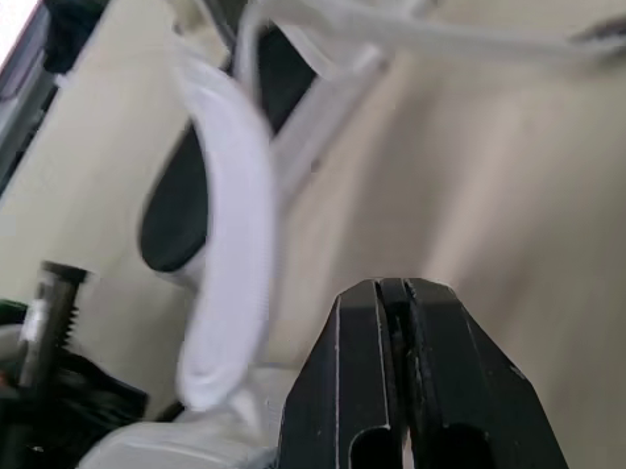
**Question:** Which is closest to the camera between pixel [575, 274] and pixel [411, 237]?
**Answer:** pixel [575, 274]

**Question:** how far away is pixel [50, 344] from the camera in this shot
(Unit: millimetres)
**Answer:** about 181 mm

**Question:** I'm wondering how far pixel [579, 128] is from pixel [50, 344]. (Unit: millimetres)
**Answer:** about 181 mm

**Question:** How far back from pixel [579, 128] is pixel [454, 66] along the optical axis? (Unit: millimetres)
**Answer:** about 47 mm

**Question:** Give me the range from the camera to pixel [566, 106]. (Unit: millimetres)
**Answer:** about 142 mm

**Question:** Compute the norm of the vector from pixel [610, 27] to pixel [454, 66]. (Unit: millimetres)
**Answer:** about 54 mm

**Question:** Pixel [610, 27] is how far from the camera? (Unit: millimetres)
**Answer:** about 141 mm

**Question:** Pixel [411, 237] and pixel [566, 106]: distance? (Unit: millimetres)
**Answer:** about 59 mm

